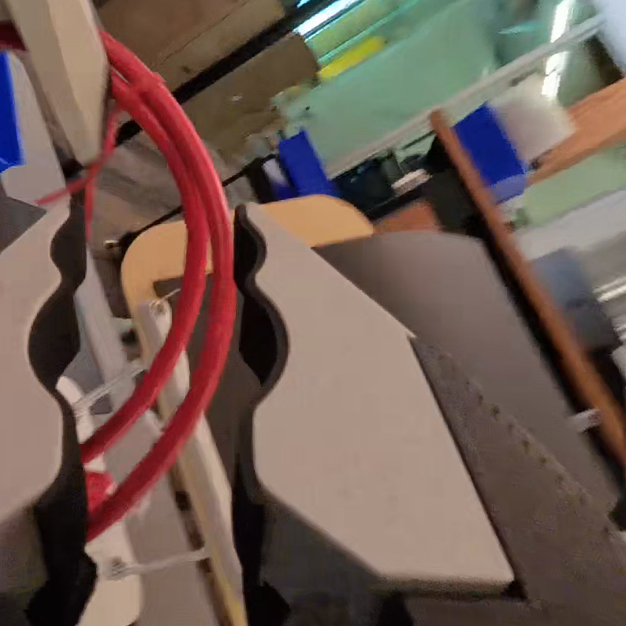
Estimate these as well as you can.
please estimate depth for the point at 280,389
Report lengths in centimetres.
8.6 cm
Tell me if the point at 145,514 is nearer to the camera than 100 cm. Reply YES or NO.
YES
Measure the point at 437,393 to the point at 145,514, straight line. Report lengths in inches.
24.1 in
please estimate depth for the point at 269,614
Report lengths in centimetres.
41.8 cm
